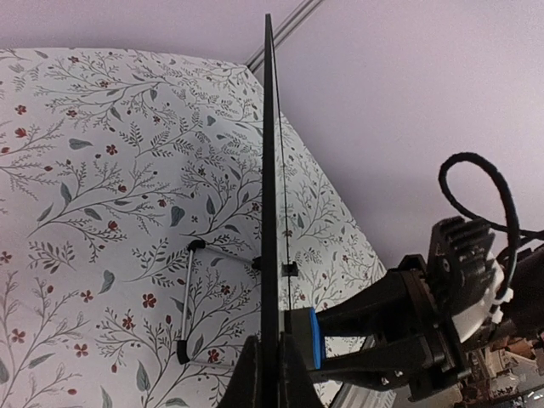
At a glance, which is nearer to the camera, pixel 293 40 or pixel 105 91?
pixel 105 91

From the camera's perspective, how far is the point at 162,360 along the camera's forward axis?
0.831 feet

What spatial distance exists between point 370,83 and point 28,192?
70.3cm

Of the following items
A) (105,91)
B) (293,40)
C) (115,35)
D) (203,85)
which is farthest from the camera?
(293,40)

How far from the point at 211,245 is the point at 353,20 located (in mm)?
635

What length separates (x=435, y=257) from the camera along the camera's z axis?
0.138 meters

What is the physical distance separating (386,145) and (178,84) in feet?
1.611

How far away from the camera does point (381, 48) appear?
0.601 m

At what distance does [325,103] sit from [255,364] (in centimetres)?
72.9

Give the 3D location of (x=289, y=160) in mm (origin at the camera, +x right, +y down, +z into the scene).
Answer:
(44, -87, 630)

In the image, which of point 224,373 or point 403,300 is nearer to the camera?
point 403,300

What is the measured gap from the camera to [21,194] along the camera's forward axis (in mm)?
230

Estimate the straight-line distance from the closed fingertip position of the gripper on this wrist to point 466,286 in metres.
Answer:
0.090

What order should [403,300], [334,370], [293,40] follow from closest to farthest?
[334,370]
[403,300]
[293,40]

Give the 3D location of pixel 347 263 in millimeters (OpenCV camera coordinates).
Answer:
(160, 130, 574)

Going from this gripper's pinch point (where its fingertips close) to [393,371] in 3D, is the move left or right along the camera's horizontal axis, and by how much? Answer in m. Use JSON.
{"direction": "right", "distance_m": 0.079}

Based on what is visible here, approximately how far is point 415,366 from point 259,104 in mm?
644

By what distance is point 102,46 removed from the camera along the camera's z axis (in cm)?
42.7

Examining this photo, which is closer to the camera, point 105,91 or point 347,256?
point 105,91

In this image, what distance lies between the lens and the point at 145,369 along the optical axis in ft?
0.777

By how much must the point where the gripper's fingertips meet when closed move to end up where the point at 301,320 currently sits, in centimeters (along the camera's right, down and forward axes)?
(1.8, 1.7, 6.2)

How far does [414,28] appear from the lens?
54.2 centimetres

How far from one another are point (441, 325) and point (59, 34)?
609 millimetres

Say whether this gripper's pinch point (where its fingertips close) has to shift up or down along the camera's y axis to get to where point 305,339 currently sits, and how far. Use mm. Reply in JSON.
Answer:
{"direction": "down", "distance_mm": 26}

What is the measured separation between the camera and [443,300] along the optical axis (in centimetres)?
13.8

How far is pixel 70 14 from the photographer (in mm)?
321

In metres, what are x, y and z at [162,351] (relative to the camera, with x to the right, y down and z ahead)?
(-0.110, 0.157, 0.259)
